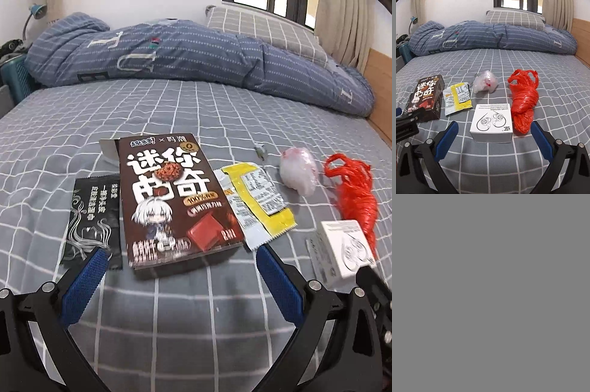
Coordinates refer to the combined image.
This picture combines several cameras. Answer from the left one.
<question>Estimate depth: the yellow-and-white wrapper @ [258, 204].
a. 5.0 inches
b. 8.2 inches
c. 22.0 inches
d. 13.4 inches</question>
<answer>b</answer>
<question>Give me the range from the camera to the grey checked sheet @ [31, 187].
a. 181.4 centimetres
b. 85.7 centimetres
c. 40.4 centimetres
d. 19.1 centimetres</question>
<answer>d</answer>
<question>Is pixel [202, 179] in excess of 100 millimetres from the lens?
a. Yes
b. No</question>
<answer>a</answer>
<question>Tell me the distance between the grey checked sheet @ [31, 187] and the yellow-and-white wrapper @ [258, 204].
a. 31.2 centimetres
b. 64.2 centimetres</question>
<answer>a</answer>
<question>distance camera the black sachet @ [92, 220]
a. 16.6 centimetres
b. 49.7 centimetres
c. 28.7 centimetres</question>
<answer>a</answer>
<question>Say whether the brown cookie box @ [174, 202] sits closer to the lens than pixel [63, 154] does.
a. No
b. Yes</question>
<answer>b</answer>
